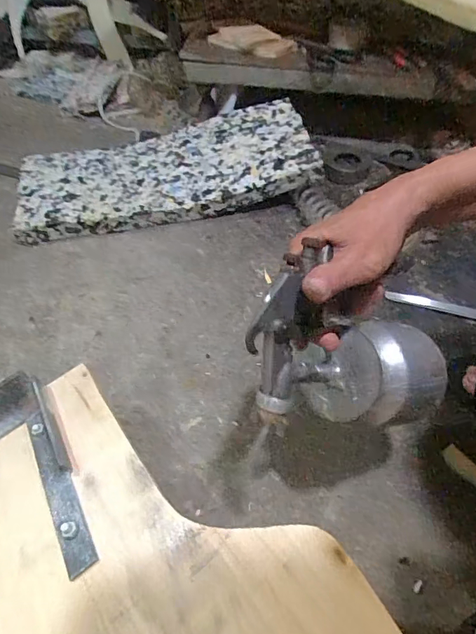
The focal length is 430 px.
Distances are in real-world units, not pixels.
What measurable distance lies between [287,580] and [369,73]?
960 millimetres

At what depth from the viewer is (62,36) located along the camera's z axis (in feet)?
4.30

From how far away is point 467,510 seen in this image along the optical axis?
0.49m

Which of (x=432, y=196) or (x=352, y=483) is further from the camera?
(x=352, y=483)

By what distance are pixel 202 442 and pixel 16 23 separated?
4.770 feet

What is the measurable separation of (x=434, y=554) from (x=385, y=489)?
8.0 cm

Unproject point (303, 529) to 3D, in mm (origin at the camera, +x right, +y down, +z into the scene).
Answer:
(51, 166, 335)

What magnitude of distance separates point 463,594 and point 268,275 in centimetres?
51.4

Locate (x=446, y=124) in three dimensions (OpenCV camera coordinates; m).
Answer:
(0.467, -0.431, 0.962)

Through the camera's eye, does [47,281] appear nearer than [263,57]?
Yes

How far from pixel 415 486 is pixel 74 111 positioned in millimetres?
1195

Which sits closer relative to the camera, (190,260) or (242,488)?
(242,488)

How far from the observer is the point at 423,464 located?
53.2cm

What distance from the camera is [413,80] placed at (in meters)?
0.91

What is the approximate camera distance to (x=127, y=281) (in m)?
0.75

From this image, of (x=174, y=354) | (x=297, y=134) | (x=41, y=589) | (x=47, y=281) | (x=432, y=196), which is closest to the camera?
(x=432, y=196)

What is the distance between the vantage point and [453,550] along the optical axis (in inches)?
18.37

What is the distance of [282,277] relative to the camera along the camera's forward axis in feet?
0.96

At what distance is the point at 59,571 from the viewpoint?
36.2 cm

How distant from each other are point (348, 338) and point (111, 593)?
27.7 cm

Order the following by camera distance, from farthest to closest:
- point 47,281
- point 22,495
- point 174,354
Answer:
1. point 47,281
2. point 174,354
3. point 22,495

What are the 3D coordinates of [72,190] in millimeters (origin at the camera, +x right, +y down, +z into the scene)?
(-339, -260, 883)

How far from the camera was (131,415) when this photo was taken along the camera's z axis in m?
0.58
